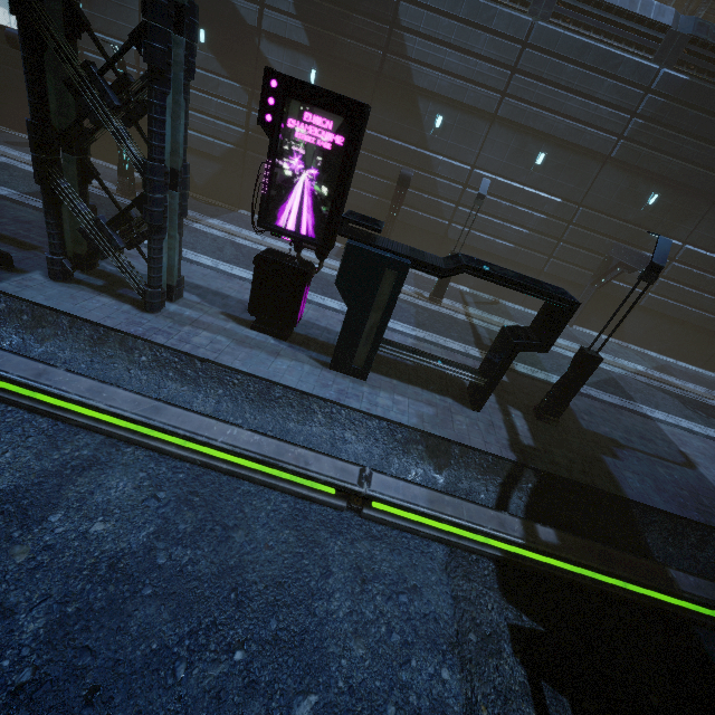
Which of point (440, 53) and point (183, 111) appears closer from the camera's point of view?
point (183, 111)

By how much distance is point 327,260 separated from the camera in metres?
17.9

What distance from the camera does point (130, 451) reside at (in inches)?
284

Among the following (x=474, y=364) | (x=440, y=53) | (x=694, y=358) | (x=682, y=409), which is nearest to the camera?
(x=474, y=364)

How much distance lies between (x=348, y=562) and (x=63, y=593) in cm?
433

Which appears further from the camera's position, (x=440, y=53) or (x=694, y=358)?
(x=694, y=358)

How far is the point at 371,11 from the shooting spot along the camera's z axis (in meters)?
16.1

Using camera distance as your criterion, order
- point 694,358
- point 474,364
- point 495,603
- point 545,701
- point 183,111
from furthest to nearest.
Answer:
point 694,358 → point 474,364 → point 183,111 → point 495,603 → point 545,701

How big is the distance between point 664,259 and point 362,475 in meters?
8.80

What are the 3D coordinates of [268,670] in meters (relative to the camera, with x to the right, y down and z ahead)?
(-1.25, 4.42, 5.05)

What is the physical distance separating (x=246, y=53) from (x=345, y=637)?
2345 cm

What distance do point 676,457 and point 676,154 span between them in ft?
49.2

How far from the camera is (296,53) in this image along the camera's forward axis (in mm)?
17375

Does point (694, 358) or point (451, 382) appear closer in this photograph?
point (451, 382)

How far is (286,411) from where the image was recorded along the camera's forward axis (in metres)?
8.72

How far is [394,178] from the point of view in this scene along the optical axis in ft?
63.1

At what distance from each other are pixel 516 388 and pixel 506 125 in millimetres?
13744

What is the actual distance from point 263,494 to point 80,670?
11.2 feet

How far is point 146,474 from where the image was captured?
273 inches

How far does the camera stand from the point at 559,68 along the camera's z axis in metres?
16.2

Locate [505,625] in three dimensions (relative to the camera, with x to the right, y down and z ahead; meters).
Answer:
(2.72, 4.92, 6.57)

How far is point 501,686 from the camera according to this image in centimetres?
573

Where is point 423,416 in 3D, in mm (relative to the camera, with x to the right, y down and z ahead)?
(1737, 1533, 9344)
